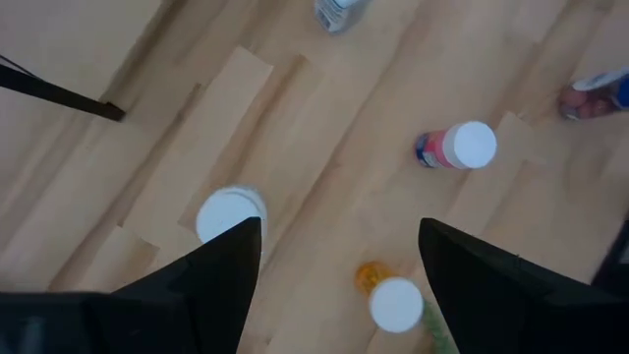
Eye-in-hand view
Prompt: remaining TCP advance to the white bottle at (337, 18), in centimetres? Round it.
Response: 22

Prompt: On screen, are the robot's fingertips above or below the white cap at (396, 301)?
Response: above

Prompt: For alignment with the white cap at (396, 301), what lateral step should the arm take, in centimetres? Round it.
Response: right: 6

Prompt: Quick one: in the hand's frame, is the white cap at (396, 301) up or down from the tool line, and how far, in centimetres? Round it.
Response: down: 13

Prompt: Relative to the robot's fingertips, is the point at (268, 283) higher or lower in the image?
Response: lower

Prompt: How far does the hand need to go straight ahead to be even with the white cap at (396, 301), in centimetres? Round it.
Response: 12

